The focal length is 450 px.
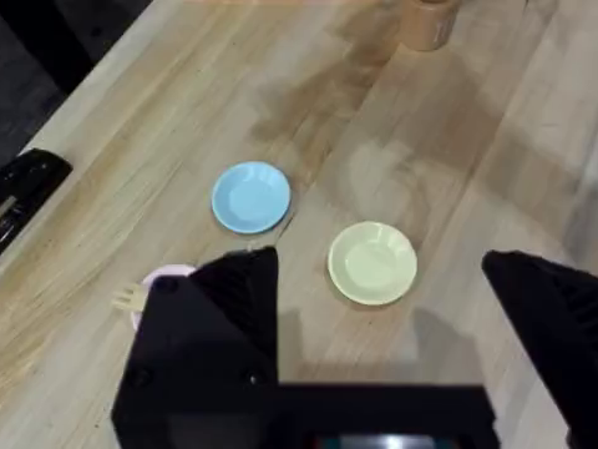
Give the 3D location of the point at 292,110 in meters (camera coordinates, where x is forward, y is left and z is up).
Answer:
(0.503, 0.008, 0.126)

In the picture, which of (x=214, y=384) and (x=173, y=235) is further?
(x=173, y=235)

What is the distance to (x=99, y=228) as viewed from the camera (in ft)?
1.511

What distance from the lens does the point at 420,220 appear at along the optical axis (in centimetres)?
44.1

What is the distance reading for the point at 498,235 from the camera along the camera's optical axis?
429 mm

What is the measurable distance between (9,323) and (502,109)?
54.1 cm

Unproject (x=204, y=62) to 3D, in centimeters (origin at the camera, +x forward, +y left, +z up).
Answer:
(54.0, 11.3, 19.3)

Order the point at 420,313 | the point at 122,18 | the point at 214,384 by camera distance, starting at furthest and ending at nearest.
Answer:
the point at 122,18 → the point at 420,313 → the point at 214,384

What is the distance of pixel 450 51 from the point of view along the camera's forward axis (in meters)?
0.520

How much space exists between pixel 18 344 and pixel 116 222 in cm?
14.6

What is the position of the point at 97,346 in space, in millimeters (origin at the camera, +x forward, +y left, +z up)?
(412, 187, -113)

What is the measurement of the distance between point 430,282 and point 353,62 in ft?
0.873

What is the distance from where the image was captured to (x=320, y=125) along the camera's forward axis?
49.3 centimetres

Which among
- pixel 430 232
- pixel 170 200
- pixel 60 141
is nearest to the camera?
pixel 430 232

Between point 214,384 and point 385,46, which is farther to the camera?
point 385,46

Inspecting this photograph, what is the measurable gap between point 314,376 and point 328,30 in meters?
0.394

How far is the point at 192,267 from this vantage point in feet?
1.392

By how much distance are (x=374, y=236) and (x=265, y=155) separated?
0.145 meters

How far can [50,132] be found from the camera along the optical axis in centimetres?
51.4

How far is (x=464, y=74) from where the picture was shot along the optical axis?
0.506 metres

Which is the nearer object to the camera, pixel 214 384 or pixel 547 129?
pixel 214 384

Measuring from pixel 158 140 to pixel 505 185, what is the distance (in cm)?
36.3

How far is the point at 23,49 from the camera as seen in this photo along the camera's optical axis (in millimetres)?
1766
